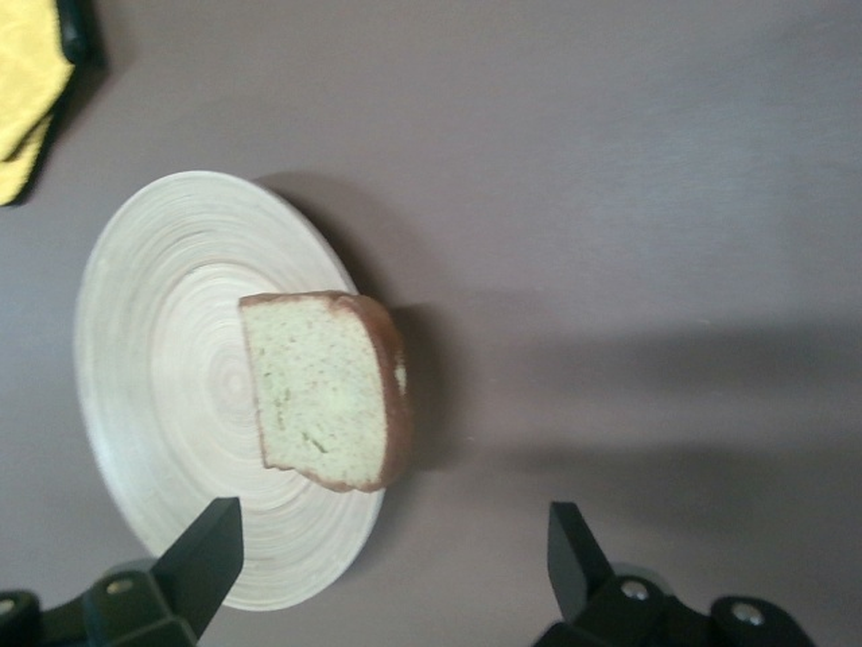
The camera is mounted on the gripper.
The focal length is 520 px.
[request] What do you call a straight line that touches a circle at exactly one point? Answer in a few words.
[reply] A tangent line
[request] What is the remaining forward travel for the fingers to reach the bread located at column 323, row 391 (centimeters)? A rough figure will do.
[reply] ~12 cm
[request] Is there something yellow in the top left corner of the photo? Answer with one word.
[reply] Yes
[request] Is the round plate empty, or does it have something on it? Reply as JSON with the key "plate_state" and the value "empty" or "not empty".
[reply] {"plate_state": "not empty"}
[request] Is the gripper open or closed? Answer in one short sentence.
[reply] The gripper is open.
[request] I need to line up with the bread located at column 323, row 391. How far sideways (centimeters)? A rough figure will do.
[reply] 5 cm to the left
